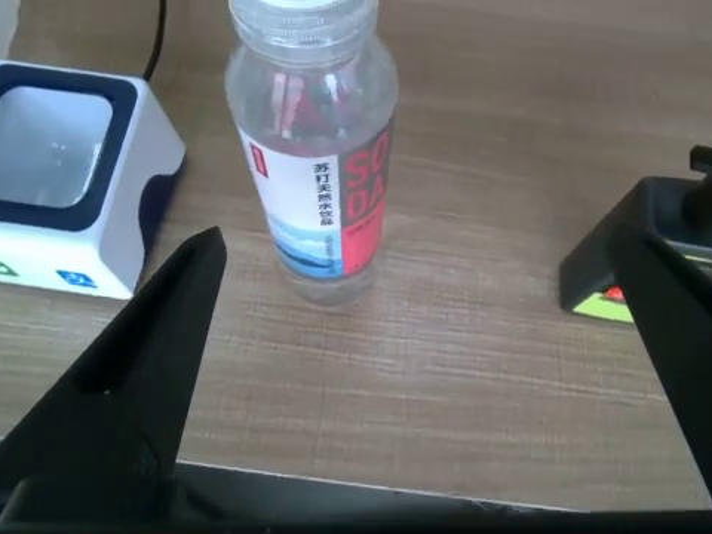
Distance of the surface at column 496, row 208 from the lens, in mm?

Around 318 mm

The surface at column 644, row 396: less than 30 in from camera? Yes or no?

Yes

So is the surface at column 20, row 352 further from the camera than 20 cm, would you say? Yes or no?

Yes

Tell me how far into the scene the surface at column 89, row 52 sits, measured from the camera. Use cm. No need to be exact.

Around 37 cm

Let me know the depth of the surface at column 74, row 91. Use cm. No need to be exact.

Around 27 cm

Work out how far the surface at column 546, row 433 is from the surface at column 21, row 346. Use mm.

Around 299 mm

